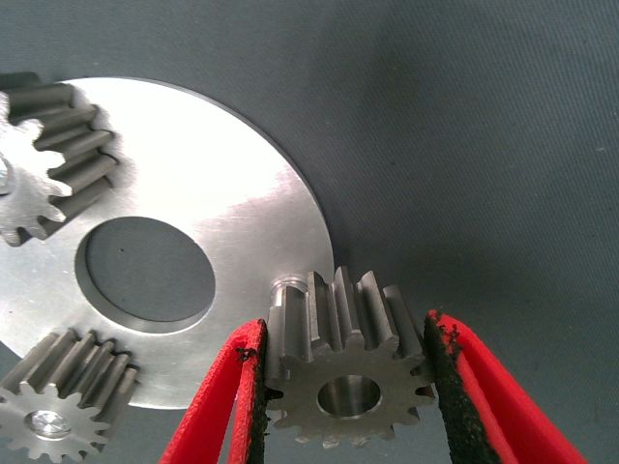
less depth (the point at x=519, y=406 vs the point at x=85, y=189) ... the point at x=519, y=406
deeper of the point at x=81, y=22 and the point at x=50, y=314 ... the point at x=50, y=314
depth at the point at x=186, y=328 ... 14.6cm
